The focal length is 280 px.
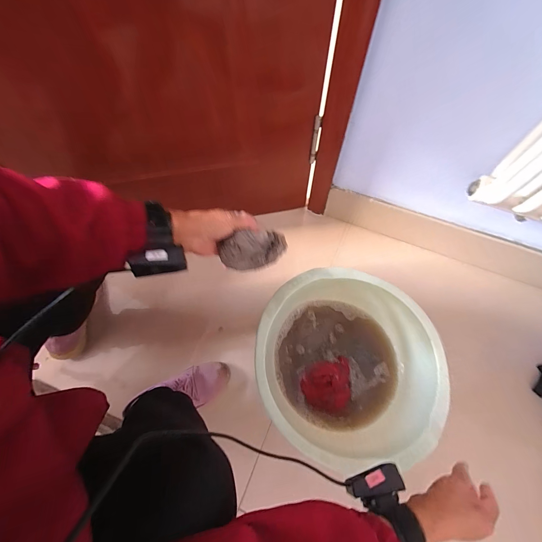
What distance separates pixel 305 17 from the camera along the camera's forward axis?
100.6cm

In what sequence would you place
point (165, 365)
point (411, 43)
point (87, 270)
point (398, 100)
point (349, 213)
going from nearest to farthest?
1. point (87, 270)
2. point (411, 43)
3. point (398, 100)
4. point (165, 365)
5. point (349, 213)

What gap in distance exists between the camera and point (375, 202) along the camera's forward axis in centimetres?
73.8

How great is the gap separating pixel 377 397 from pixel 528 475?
1.703 ft

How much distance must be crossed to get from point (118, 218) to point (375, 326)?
2.009ft

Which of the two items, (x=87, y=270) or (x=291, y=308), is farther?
(x=291, y=308)

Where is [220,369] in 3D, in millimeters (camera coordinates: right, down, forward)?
(-123, 243, 677)

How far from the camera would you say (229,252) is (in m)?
0.419

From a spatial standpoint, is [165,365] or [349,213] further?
[349,213]

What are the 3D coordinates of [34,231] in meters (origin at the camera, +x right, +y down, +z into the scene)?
(-0.238, -0.040, 0.280)

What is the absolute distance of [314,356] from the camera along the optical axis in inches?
25.99

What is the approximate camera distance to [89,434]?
33.5 cm

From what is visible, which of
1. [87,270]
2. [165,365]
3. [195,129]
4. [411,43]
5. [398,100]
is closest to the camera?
[87,270]

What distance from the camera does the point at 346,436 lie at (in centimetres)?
59.4

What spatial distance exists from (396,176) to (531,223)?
322 millimetres

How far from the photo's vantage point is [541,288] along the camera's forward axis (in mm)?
745

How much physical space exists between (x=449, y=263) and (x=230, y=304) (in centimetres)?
64.8

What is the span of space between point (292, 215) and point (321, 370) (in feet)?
1.547

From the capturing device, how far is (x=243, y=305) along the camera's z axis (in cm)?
75.9

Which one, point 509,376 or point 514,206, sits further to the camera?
point 509,376

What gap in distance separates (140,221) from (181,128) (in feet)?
2.737

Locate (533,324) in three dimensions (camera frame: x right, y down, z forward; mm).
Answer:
(758, 156, 786)

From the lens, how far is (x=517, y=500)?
707 mm
